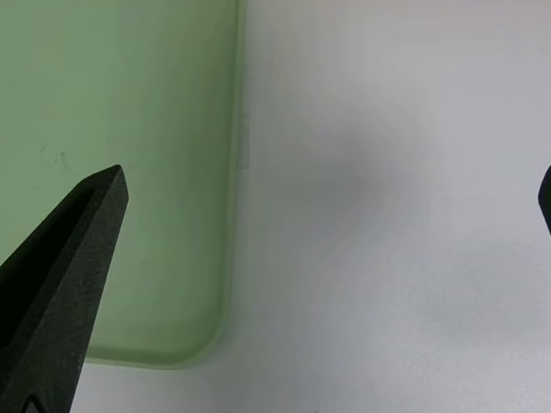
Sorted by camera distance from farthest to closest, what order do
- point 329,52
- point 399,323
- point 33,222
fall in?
point 33,222 → point 329,52 → point 399,323

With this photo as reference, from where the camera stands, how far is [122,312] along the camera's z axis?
0.31 meters

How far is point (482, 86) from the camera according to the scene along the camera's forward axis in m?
0.28

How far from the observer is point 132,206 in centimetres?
31.2

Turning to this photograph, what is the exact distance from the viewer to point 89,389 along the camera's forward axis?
30.6 cm

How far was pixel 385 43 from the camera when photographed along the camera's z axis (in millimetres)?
296

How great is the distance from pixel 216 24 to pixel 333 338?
0.19 m

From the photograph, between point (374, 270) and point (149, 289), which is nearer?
point (374, 270)

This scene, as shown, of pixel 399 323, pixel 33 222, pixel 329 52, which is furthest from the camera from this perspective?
pixel 33 222

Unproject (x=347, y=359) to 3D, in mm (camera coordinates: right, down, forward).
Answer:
(37, 79, 282)

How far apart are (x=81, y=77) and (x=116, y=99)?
0.03 meters

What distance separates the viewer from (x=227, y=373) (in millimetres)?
293

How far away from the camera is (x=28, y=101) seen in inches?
13.04

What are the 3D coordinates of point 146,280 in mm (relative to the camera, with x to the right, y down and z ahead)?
(-72, 41, 305)

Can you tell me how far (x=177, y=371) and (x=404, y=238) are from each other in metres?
0.14

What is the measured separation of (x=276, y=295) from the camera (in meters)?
0.29

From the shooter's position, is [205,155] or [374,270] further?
[205,155]

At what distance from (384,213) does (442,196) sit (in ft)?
0.10

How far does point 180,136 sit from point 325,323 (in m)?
0.13

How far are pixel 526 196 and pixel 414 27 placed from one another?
0.11 m

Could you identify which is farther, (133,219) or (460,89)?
(133,219)

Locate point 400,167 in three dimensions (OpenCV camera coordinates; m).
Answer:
(0.067, -0.021, 0.287)

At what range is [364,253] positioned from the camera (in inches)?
11.25
